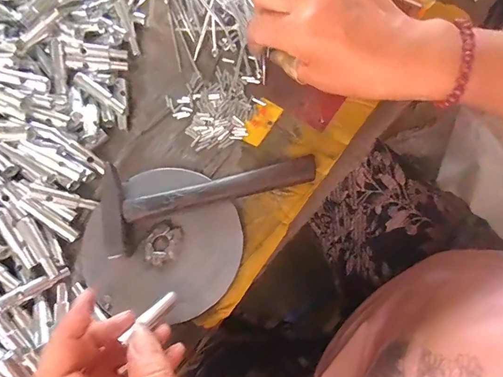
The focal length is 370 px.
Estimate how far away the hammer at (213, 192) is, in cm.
31.1
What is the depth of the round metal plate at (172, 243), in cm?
30.2
